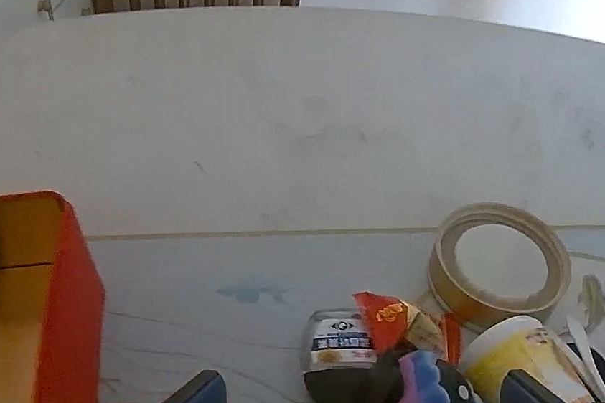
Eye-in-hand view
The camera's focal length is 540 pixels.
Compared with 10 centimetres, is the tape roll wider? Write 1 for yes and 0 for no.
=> 0
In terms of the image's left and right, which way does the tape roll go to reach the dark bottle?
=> Left.
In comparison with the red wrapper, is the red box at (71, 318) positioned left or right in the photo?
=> Left.
